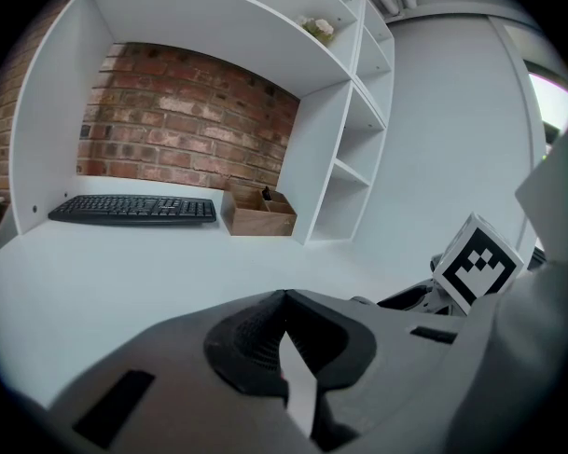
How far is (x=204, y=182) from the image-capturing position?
458mm

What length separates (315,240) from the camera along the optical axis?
43.3cm

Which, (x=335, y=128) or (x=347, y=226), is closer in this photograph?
(x=335, y=128)

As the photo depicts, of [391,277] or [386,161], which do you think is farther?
[386,161]

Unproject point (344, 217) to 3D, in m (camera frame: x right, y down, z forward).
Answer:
(0.265, -0.040, 0.589)

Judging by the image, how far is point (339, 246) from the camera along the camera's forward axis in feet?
1.58

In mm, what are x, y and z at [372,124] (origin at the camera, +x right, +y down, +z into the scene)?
(354, -404, 427)

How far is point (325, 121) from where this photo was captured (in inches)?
13.68

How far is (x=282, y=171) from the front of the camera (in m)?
0.51

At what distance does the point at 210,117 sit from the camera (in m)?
0.37

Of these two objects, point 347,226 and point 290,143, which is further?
point 347,226

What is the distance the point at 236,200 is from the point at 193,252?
8.82 inches

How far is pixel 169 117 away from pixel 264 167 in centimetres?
39.9

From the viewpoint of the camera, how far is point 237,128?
17.22 inches

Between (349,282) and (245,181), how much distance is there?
19.75 inches

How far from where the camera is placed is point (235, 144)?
0.46 meters

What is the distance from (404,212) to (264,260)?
82.1cm

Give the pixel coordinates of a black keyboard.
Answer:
[136, 210]

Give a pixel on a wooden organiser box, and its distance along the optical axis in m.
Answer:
(258, 213), 0.352 m
